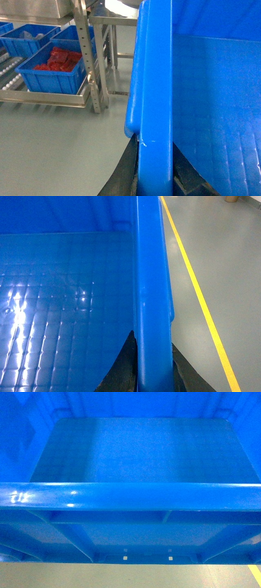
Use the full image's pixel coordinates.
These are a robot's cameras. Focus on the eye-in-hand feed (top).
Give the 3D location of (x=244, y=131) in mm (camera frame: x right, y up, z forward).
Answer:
(158, -41, 232)

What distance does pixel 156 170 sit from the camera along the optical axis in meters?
0.067

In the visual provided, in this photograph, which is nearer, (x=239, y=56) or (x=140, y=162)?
(x=140, y=162)

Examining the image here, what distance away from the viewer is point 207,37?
282 millimetres

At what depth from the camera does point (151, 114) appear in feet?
0.244

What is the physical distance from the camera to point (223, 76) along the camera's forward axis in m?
0.270

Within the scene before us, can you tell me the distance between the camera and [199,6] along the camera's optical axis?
0.854 ft

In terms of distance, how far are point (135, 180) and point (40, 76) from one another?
1.051 metres

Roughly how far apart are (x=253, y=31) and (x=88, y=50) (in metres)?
0.810

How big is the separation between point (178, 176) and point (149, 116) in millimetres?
28

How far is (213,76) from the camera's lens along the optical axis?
26.8 centimetres

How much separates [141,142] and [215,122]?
0.205 meters

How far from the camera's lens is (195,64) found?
0.871 feet

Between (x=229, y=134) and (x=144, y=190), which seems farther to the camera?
(x=229, y=134)

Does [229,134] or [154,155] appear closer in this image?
[154,155]

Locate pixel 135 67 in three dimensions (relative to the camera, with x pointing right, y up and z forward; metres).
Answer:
(0.001, 0.019, 0.091)

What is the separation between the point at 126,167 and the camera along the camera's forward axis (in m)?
0.068
